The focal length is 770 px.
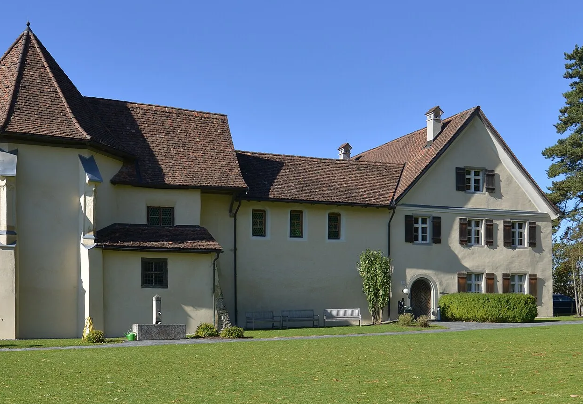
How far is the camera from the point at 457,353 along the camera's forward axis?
745 inches

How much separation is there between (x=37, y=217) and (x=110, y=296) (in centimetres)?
410

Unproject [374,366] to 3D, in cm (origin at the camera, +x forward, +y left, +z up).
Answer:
(1623, -171, -338)

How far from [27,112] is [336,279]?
53.3ft

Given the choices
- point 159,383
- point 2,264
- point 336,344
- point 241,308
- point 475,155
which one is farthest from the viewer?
point 475,155

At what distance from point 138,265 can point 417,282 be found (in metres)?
15.9

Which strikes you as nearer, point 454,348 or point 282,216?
point 454,348

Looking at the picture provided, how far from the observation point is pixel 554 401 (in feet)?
36.6

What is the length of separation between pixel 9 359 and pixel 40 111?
12.8 metres

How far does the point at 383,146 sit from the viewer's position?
4826 centimetres

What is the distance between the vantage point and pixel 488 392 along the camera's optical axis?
12.2 m

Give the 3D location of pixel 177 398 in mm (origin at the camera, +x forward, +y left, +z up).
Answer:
(11672, 1719, -2960)

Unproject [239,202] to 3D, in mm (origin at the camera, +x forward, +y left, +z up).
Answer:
(34500, 2336, -8)

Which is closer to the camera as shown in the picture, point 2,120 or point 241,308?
point 2,120

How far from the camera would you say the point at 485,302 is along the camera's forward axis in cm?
3659

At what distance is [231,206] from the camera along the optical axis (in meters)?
34.8

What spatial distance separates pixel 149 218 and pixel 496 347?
16.6 meters

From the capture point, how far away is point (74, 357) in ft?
63.4

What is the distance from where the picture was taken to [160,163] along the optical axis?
3289 cm

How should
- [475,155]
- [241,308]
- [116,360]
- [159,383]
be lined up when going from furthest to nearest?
[475,155]
[241,308]
[116,360]
[159,383]

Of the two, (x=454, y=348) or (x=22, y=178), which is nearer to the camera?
(x=454, y=348)

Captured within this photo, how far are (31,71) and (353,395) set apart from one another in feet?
75.9

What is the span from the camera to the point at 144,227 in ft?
103
